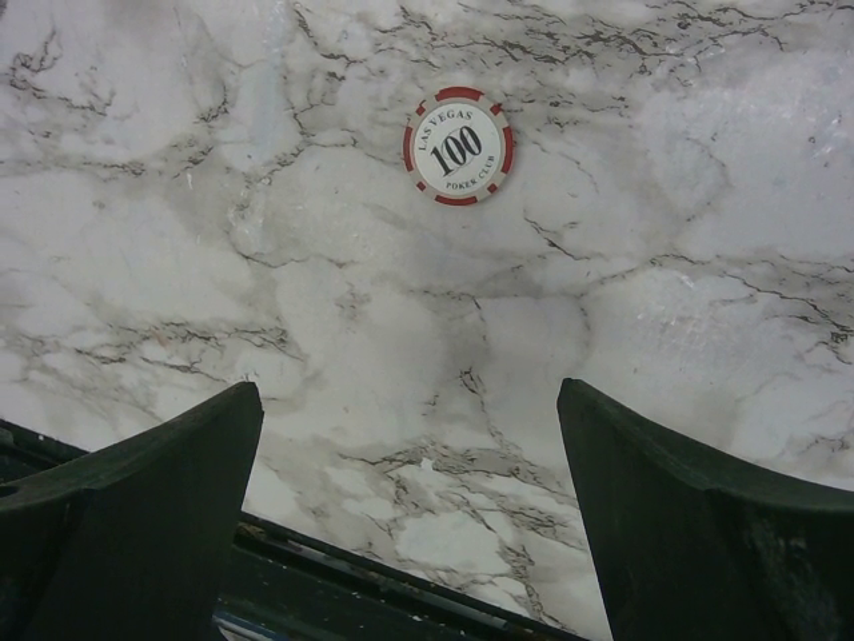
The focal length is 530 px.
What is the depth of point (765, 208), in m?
0.179
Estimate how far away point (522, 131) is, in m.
0.188
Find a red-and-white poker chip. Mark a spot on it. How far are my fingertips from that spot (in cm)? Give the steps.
Where the fingertips would meet: at (409, 392), depth: about 14.9 cm
Red-and-white poker chip: at (458, 139), depth: about 18.8 cm
Ahead = object depth - fingertip depth = 18.8 - 14.9 = 3.9 cm
Right of the fingertips: about 1.6 cm
Down from the fingertips: about -8.6 cm
Distance = sqrt(ahead^2 + right^2 + down^2) = sqrt(3.9^2 + 1.6^2 + (-8.6)^2) = 9.6 cm
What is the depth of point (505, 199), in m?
0.198
